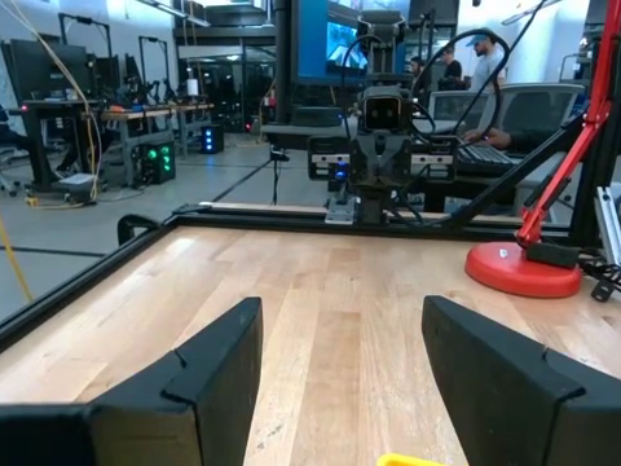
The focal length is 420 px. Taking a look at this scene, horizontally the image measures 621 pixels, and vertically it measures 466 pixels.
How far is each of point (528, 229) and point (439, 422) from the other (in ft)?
1.196

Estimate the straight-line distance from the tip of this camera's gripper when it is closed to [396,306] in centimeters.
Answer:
41.5

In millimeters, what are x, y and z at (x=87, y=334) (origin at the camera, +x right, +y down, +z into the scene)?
(-236, 107, 436)

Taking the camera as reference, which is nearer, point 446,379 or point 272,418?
point 446,379

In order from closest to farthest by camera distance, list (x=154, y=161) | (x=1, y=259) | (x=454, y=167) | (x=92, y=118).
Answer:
(x=454, y=167), (x=1, y=259), (x=92, y=118), (x=154, y=161)

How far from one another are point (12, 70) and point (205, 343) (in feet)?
15.766

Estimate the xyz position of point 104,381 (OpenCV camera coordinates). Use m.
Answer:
(-0.183, 0.131, 0.364)

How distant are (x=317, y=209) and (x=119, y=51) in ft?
16.963

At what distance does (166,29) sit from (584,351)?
19.349ft

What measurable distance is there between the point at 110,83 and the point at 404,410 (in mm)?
4940

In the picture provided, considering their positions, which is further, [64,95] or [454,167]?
[64,95]

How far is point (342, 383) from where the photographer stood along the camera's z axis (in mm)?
370

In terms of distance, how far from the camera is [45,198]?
3999 mm

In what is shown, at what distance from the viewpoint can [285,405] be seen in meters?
0.342

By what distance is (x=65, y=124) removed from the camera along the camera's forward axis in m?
4.241

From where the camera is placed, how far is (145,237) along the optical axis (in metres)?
0.676

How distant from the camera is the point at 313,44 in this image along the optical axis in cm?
111.5

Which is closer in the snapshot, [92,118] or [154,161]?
[92,118]

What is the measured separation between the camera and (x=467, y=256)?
617 mm

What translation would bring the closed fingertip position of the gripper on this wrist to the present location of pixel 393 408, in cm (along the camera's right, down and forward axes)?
(6.0, 12.4, 23.3)

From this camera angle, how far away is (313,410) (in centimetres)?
33.8

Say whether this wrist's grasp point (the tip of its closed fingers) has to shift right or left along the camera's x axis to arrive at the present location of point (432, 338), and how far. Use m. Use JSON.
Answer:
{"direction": "right", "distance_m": 0.021}

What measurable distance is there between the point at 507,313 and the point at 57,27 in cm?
571.3

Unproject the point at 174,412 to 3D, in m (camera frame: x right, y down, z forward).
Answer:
(-0.018, 0.023, 0.054)

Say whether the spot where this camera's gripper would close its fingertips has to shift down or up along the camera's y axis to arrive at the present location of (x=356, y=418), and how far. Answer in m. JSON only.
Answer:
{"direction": "down", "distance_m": 0.127}

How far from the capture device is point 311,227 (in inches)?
29.93

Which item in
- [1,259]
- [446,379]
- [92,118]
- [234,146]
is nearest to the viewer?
[446,379]
